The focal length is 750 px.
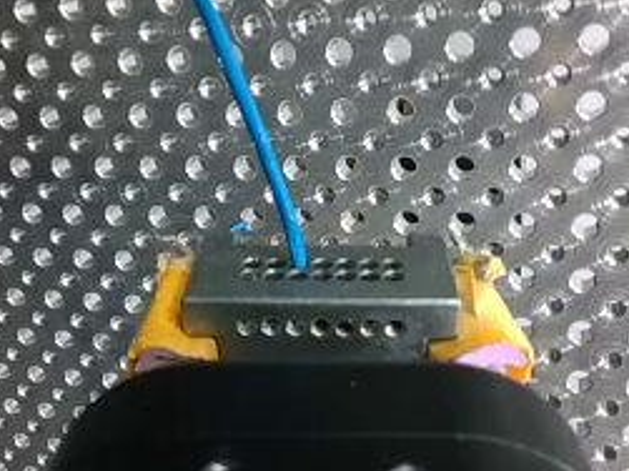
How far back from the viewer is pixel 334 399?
84mm

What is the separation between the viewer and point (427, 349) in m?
0.117

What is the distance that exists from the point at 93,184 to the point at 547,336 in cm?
18.7

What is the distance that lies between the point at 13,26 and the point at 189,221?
99 millimetres

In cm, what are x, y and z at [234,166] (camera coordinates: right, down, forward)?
(-3.0, -2.6, 28.5)

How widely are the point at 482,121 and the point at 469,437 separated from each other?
0.605 feet

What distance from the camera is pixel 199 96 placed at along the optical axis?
10.97 inches

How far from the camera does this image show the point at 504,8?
23.4 centimetres

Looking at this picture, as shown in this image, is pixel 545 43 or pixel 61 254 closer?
pixel 545 43

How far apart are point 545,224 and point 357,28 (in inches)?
3.59

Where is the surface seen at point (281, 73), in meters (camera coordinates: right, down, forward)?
(-0.011, -0.056, 0.265)

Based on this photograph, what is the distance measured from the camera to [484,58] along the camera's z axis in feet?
0.793

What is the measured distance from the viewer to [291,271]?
0.122 meters

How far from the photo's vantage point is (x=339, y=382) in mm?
87

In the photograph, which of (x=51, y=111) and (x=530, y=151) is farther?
(x=51, y=111)

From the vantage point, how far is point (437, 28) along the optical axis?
0.797 ft

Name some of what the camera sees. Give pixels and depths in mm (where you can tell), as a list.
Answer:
- blue cable [246, 106]
- connector [317, 294]: 116 mm
